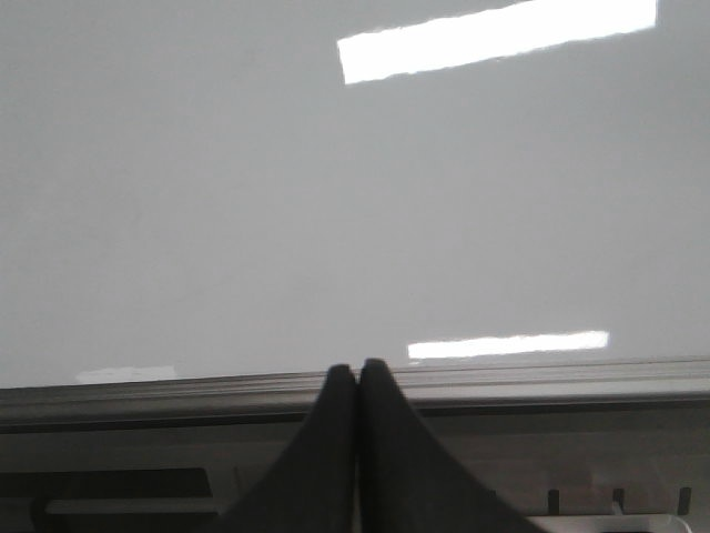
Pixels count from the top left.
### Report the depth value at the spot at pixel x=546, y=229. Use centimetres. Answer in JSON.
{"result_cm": 29.5}

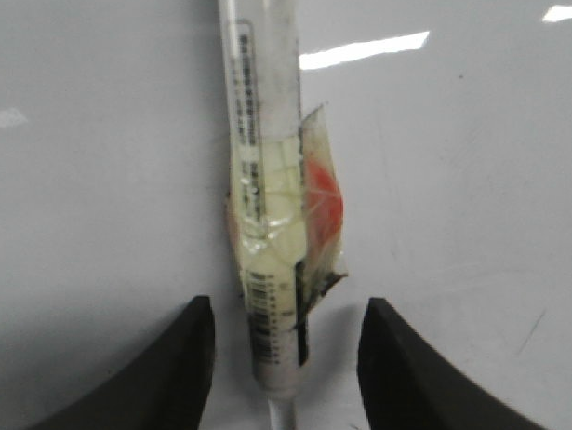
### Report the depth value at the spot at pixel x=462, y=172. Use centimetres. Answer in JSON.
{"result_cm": 12.7}

